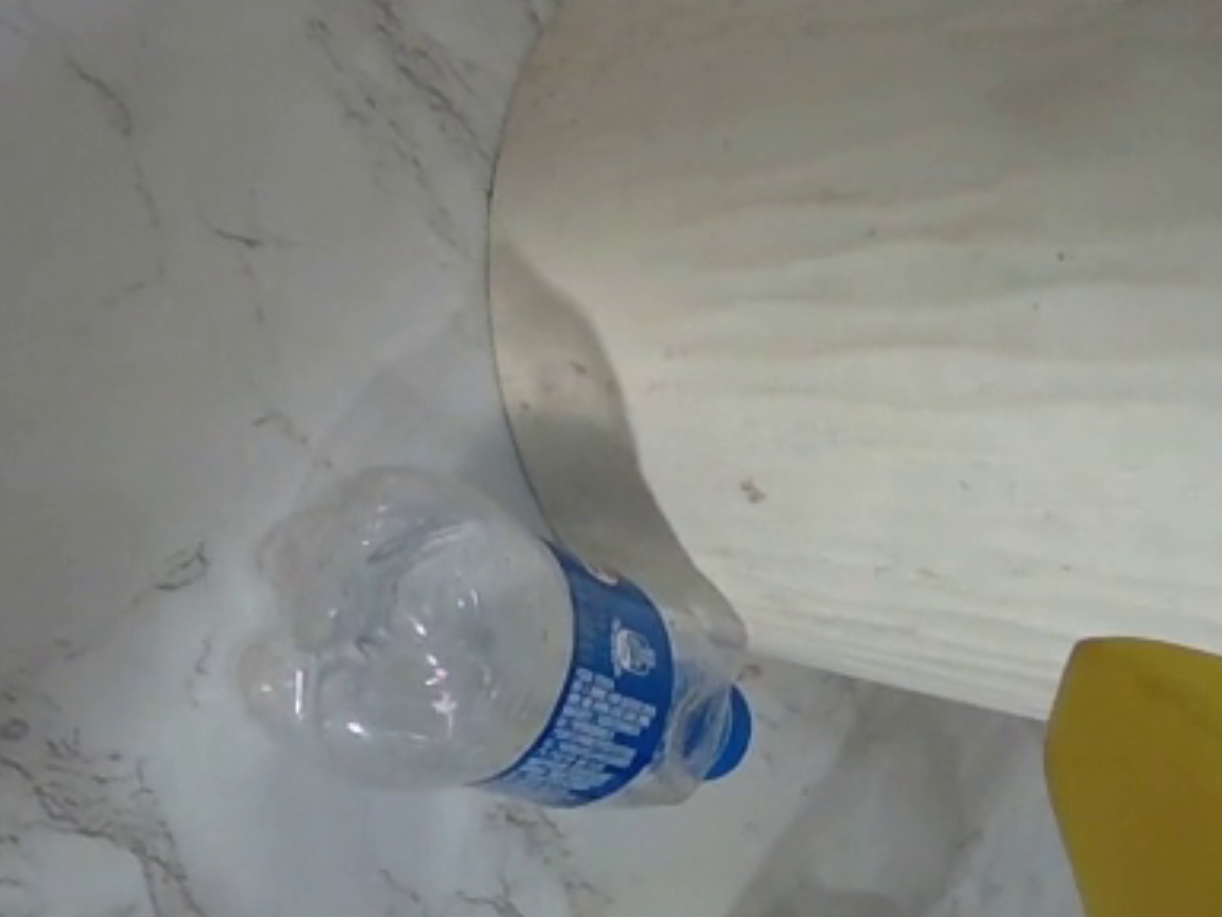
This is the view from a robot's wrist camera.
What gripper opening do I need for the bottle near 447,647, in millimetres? Around 54 mm.
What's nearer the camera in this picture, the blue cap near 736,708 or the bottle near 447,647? The bottle.
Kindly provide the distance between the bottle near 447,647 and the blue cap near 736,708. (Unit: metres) Around 0.134 m.
